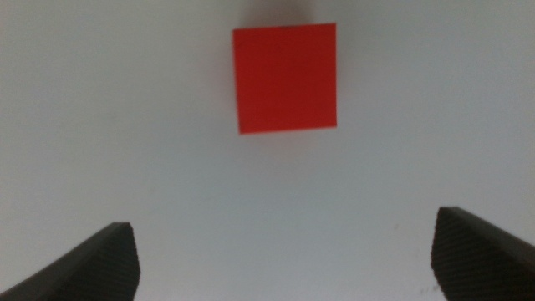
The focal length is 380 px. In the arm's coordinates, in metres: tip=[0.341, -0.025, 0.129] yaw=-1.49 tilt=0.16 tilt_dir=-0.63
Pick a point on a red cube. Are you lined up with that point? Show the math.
Red cube: pixel (284, 77)
Spot straight below the gripper: (254, 153)
Error right in the picture ≈ 0.013 m
Error up in the picture ≈ 0.049 m
Picture right, in the arm's axes = (cos(yaw), sin(yaw)) = (cos(-1.49), sin(-1.49)) = (0.081, -0.997)
Picture up, in the arm's axes = (-sin(yaw), cos(yaw)) = (0.997, 0.081)
Move = error right × picture right + error up × picture up = 0.013 × (0.081, -0.997) + 0.049 × (0.997, 0.081) = (0.050, -0.009) m
New position = tip + move = (0.341, -0.025) + (0.050, -0.009) = (0.391, -0.034) m
Length of the move = √(0.050² + (-0.009)²) = 0.051 m
Lined up (within 0.02 m)? 0.051 ≥ 0.02, so no
